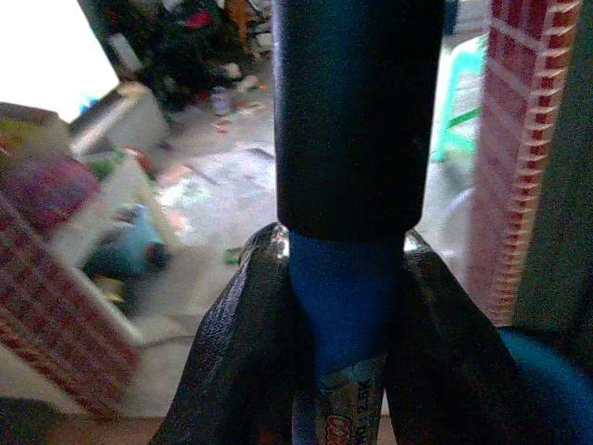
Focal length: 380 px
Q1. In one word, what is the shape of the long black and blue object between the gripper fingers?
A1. Cylindrical

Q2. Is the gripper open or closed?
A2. The gripper is closed around a blue and black object.

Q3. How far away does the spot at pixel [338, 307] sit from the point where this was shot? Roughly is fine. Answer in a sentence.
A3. The scene depth at the spot at pixel [338, 307] is 6 centimeters.

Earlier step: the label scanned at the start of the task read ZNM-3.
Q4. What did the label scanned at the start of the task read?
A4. ZNM-3

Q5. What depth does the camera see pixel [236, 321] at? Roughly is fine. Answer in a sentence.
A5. Relative to the camera, pixel [236, 321] sits at a depth of 6 centimeters.

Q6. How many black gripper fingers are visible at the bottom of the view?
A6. Two fingers

